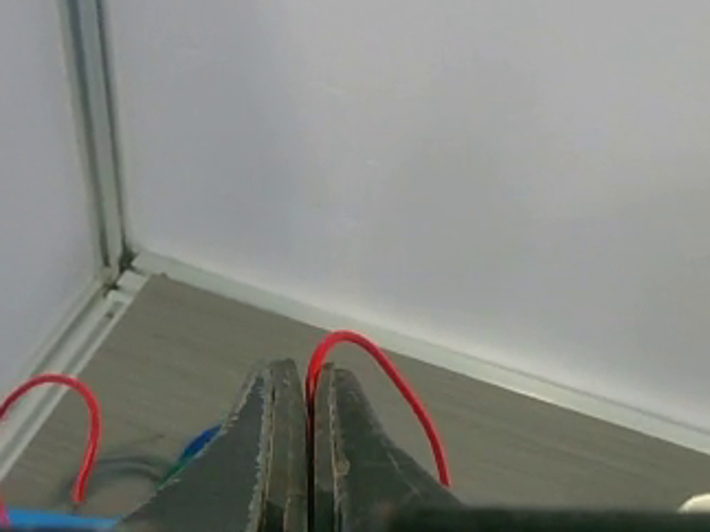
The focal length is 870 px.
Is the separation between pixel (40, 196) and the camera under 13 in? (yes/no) No
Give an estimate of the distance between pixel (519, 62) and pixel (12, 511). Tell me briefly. Just about 19.2 in.
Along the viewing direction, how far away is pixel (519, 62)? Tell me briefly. Pixel (519, 62) sits about 24.3 in away.
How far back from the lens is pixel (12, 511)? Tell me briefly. Close to 24.2 in.
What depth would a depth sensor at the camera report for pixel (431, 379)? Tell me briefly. Somewhere near 30.6 in.
